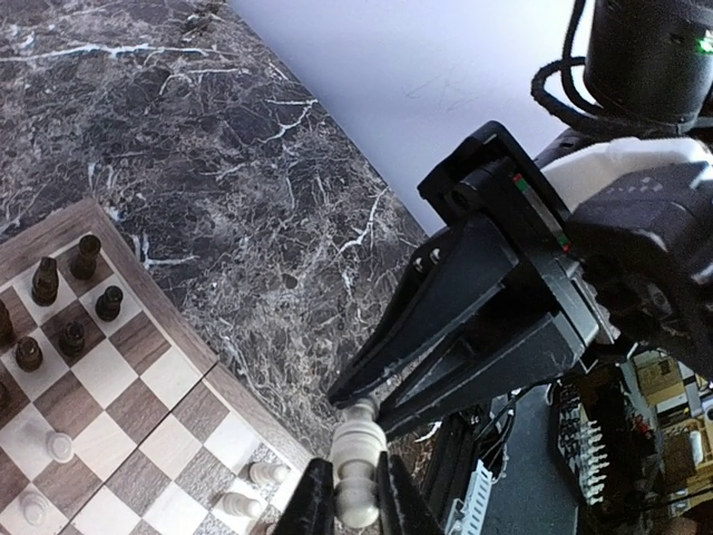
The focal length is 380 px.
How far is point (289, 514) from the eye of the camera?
6.5cm

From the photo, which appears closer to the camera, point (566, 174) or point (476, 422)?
point (566, 174)

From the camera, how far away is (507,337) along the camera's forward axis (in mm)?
114

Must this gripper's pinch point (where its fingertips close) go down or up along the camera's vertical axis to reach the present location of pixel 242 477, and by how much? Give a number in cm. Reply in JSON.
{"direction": "down", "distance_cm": 7.9}

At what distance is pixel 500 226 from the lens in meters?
0.109

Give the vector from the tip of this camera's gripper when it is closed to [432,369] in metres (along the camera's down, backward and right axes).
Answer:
(-0.021, -0.030, 0.026)

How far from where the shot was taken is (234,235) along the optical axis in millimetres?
331

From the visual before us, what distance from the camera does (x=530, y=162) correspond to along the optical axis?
4.47 inches

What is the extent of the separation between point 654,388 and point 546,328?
19.754ft

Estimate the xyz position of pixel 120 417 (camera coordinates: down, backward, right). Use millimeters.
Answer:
(84, -179, -128)

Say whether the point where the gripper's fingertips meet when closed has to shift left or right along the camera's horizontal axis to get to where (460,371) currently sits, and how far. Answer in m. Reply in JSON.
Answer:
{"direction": "right", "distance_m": 0.034}

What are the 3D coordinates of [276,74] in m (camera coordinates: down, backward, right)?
(-0.286, -0.507, -0.103)

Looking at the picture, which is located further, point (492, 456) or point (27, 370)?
point (492, 456)

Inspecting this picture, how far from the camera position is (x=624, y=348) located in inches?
4.49

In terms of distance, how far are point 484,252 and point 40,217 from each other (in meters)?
0.277

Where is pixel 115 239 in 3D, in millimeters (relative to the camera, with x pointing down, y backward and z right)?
(-20, -220, -153)

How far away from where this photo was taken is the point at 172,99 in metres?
0.343

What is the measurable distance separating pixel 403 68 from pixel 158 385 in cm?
55.7

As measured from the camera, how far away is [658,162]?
2.24 inches

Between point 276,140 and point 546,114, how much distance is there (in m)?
0.401

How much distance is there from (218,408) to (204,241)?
14.3 centimetres

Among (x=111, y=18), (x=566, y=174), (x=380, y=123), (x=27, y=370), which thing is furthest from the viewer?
(x=380, y=123)

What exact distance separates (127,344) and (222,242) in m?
0.138

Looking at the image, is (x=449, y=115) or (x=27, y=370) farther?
(x=449, y=115)

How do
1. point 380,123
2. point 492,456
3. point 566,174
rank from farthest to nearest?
point 380,123 → point 492,456 → point 566,174

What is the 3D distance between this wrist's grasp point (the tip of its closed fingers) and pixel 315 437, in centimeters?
22.1

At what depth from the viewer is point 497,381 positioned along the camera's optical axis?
112 millimetres
